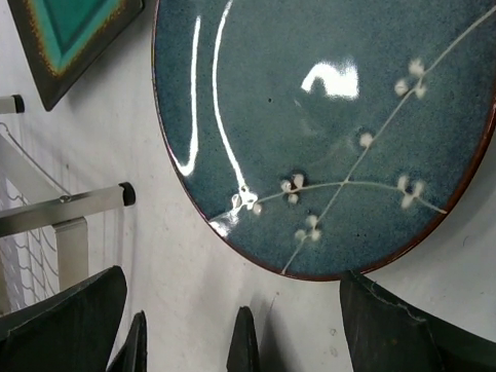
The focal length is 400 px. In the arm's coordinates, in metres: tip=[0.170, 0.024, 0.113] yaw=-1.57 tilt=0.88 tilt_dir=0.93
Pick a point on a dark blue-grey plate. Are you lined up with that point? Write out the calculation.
Dark blue-grey plate: at (328, 112)
Going straight down, the gripper lands at: (356, 220)
Error right in the picture ≈ -0.028 m
Error up in the picture ≈ 0.050 m
Picture right, in the arm's axes = (cos(yaw), sin(yaw)) = (cos(-1.57), sin(-1.57)) = (0.001, -1.000)
Picture up, in the arm's axes = (-sin(yaw), cos(yaw)) = (1.000, 0.001)
Move = error right × picture right + error up × picture up = -0.028 × (0.001, -1.000) + 0.050 × (1.000, 0.001) = (0.050, 0.028) m
Goal = tip + move = (0.170, 0.024) + (0.050, 0.028) = (0.220, 0.052) m
Distance to move = √(0.050² + 0.028²) = 0.057 m
Lined up (within 0.02 m)? 0.057 ≥ 0.02, so no
